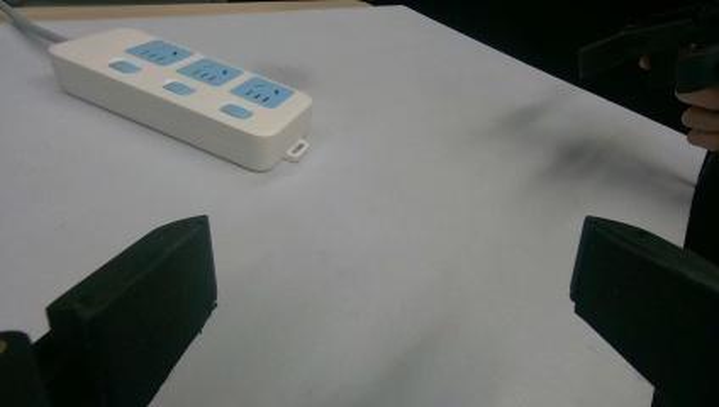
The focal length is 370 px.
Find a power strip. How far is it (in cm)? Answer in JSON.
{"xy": [238, 114], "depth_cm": 22.9}
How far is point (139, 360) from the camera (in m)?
0.063
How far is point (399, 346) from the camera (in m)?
0.170
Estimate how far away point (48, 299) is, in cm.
15.1
